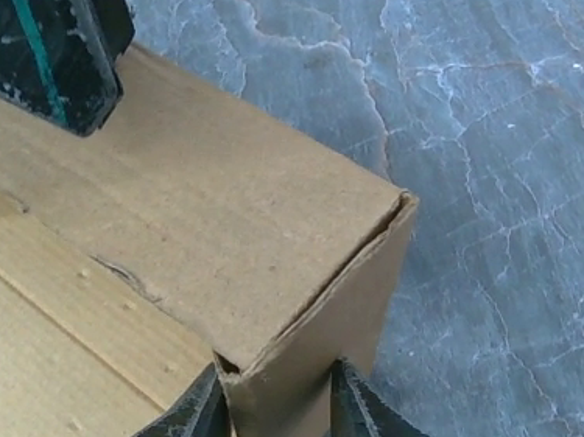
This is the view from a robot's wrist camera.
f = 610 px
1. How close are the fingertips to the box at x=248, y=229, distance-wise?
Approximately 1.8 inches
